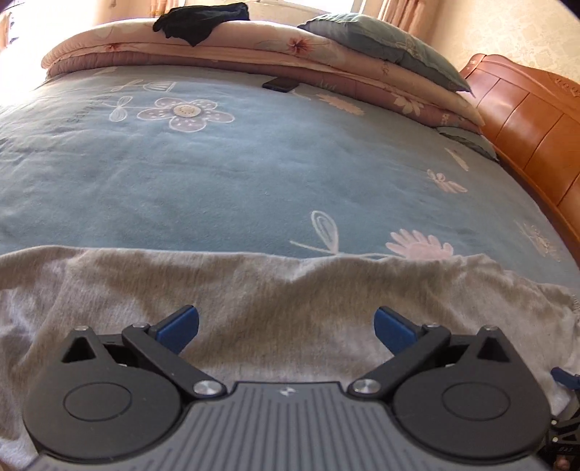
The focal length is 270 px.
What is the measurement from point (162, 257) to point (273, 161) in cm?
22.3

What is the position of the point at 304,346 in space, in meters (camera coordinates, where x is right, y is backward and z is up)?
(0.012, -0.180, -0.071)

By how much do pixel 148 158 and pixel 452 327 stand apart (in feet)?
1.298

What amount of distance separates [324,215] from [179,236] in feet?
0.512

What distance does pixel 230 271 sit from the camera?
195 mm

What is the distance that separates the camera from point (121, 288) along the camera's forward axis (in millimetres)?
166

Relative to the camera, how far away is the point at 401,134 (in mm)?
659

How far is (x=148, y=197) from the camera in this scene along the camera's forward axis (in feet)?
0.824

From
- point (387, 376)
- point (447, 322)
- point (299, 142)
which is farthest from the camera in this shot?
point (299, 142)

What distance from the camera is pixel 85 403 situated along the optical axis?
0.134 feet

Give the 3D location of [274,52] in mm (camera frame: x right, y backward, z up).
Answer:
(-39, -730, 637)

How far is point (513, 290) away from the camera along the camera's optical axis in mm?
280

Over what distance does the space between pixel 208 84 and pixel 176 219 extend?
1.624 feet

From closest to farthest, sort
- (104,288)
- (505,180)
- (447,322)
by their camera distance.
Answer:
(104,288) < (447,322) < (505,180)

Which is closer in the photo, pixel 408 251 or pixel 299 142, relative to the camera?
pixel 408 251

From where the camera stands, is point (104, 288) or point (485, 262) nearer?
point (104, 288)

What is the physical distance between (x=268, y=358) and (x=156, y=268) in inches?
3.98

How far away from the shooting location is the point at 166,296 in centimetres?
17.2

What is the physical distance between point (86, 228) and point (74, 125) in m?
0.282

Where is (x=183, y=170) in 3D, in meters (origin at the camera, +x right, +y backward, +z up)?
(-0.122, -0.295, 0.088)

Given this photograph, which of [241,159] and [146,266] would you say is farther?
[241,159]

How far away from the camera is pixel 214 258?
19.7 cm

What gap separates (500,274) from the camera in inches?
11.59
